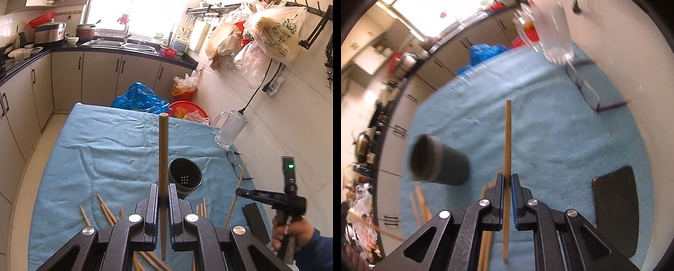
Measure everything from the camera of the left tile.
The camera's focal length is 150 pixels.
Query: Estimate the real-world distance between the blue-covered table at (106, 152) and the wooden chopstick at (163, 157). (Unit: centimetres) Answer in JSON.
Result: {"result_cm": 34.7}
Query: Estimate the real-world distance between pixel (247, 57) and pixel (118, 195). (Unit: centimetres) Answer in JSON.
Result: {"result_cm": 79.3}
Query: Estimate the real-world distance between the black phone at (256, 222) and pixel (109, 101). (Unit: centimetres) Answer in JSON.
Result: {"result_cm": 154.6}
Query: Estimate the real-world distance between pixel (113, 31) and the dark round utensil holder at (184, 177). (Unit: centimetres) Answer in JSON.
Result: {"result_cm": 191.5}
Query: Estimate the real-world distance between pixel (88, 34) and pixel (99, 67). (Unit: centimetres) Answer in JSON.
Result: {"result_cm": 51.6}
